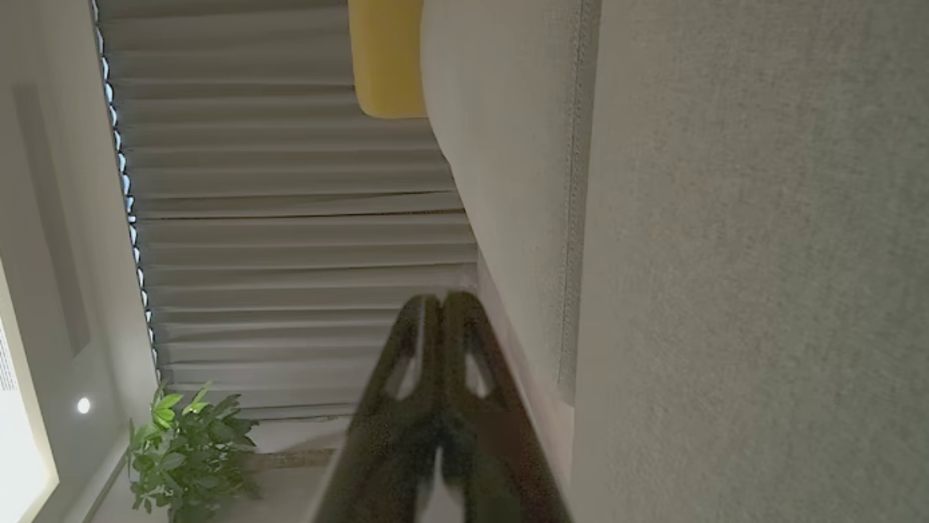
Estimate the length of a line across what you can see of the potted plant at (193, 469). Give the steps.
True span ≈ 56.9 cm
Edges: (133, 472), (245, 468)
Apparent span = sqrt((245 - 133)^2 + (472 - 468)^2) = 112 px
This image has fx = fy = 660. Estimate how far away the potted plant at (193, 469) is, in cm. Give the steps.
Depth = focal length * true span / apparent span = 660 * 56.9 / 112 = 335.3 cm
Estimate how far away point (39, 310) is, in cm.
342.1
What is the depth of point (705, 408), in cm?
23.0
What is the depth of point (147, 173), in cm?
375.4
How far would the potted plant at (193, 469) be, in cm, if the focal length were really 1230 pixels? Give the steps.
Depth = focal length * true span / apparent span = 1230 * 56.9 / 112 = 624.9 cm
